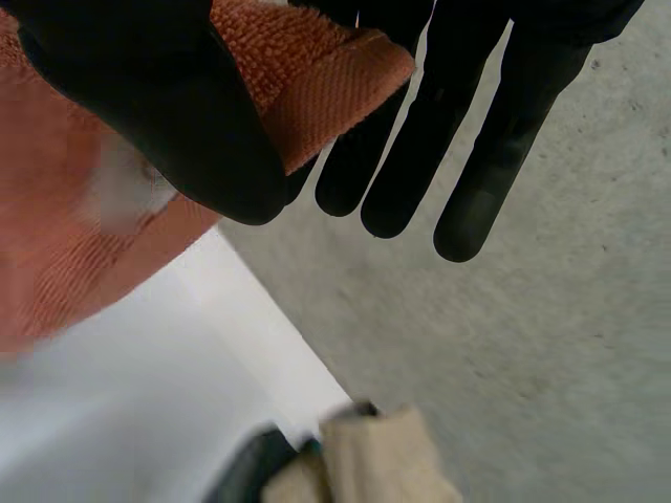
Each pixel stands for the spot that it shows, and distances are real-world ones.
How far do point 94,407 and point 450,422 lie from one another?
539 mm

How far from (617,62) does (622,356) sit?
40.8cm

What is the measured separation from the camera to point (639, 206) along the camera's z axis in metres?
0.555

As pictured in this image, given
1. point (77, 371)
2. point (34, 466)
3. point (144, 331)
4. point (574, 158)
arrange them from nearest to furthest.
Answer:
point (34, 466)
point (77, 371)
point (144, 331)
point (574, 158)

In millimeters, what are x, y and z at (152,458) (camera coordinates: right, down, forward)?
(-165, 194, 378)

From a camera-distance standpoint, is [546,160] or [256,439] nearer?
[256,439]

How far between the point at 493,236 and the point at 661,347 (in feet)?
0.906

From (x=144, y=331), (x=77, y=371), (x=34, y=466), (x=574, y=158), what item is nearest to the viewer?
(x=34, y=466)

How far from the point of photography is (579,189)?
57.2cm

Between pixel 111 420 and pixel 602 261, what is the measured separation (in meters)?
0.633

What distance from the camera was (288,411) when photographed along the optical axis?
1.873 ft

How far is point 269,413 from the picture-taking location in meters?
0.539

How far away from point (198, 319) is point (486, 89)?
50.9 cm

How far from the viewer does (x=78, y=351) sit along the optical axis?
1.267ft

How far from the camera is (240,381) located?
533mm

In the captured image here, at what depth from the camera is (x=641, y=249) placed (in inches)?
22.17

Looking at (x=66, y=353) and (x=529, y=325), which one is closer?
(x=66, y=353)

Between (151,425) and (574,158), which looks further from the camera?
(574,158)

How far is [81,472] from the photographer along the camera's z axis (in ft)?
1.072

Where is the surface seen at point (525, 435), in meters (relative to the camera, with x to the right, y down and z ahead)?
(0.309, 0.298, 0.652)

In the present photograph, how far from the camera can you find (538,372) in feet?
2.066

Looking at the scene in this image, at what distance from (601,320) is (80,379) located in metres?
0.657

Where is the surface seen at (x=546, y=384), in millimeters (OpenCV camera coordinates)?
(330, 209, 629)
